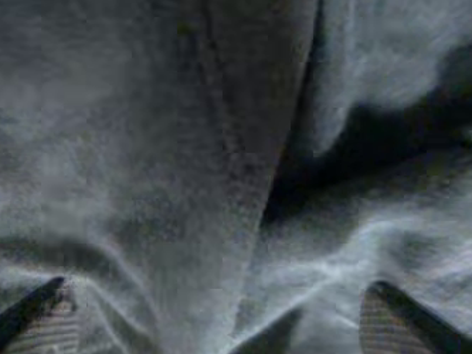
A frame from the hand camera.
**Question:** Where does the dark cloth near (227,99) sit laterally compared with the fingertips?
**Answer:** right 0.2 cm

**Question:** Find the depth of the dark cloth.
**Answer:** 10.0 cm

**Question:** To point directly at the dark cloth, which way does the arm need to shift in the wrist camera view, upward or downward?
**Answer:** up

